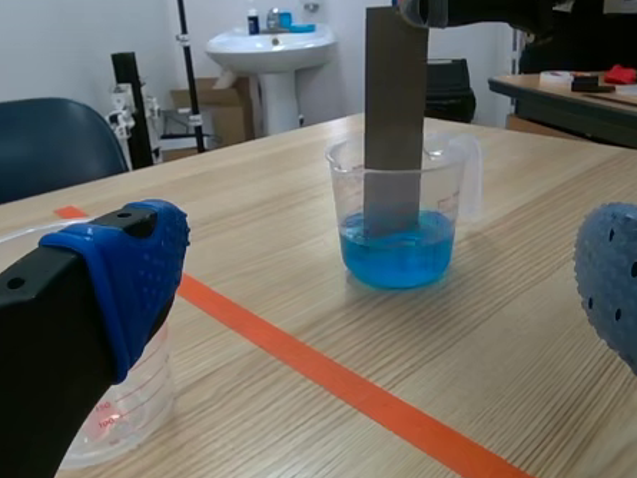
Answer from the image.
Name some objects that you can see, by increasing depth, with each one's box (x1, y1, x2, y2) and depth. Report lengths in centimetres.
1. clear plastic measuring cup: [326, 133, 482, 289], 35.0 cm
2. red toy block: [604, 64, 637, 84], 105.0 cm
3. white tape roll: [540, 72, 574, 87], 109.1 cm
4. white pedestal sink: [206, 24, 336, 135], 244.0 cm
5. cardboard box: [172, 77, 255, 147], 268.4 cm

